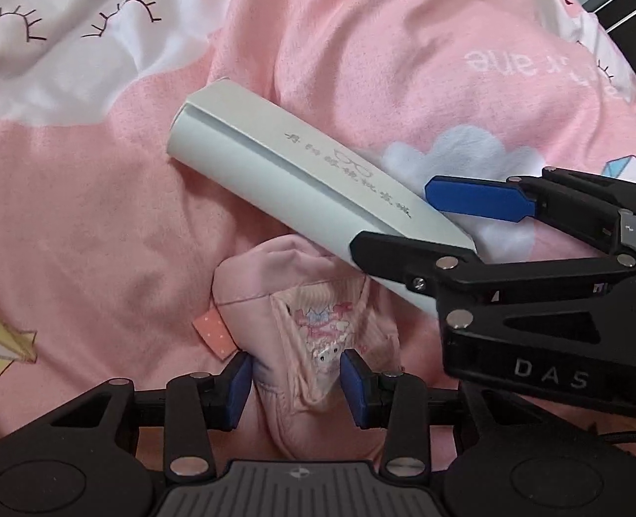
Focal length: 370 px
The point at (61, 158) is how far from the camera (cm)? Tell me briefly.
Roughly 13.4 centimetres.
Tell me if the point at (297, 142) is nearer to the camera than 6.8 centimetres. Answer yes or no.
no
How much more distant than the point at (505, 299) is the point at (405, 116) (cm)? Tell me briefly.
About 8.3 centimetres.
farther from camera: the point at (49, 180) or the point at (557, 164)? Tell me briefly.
Probably the point at (557, 164).
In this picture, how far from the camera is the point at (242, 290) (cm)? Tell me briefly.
14.6 centimetres, roughly.
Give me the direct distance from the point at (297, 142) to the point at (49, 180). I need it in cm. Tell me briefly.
Roughly 11.2 centimetres.
